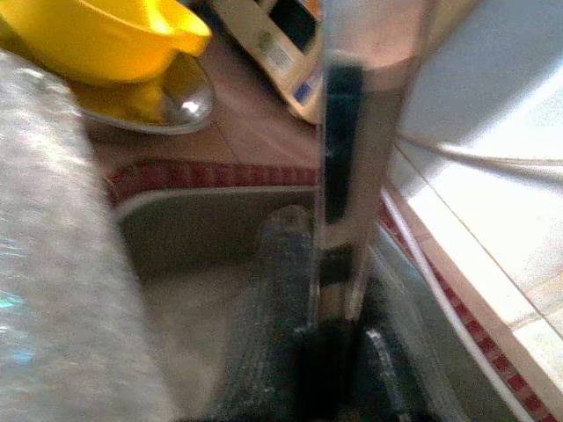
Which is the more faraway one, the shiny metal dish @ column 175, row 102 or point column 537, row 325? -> point column 537, row 325
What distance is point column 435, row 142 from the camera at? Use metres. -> 0.429 metres
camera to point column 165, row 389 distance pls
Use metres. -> 0.105 metres
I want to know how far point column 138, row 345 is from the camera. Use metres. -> 0.107 metres
